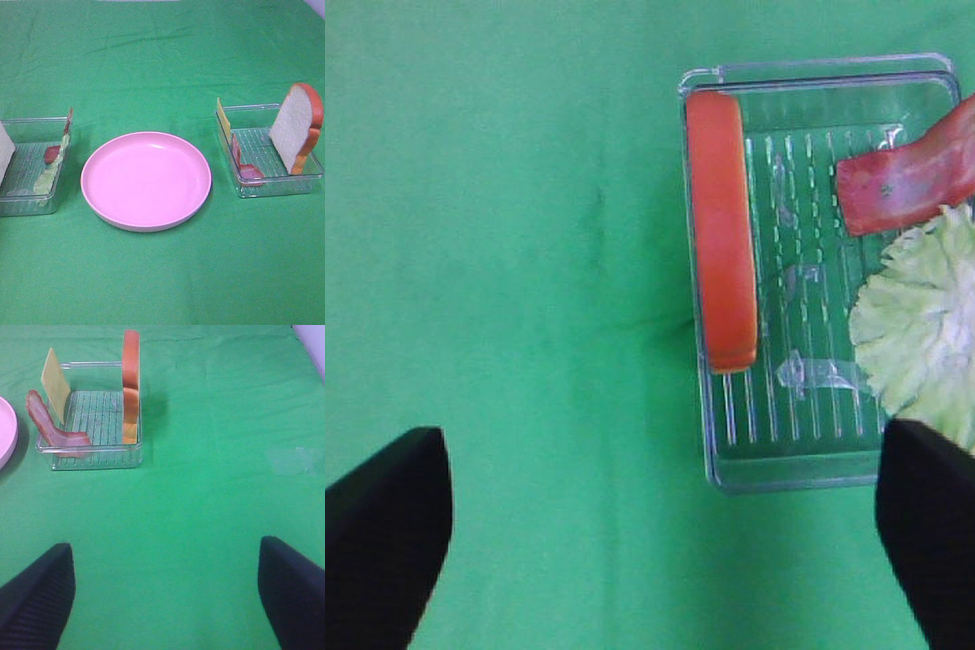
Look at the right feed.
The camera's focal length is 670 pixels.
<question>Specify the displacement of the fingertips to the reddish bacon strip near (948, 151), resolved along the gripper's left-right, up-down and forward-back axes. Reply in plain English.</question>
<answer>To get to the reddish bacon strip near (948, 151): 140 millimetres to the right, 22 millimetres up and 221 millimetres forward.</answer>
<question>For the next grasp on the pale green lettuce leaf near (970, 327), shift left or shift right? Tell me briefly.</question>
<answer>Should be right.</answer>
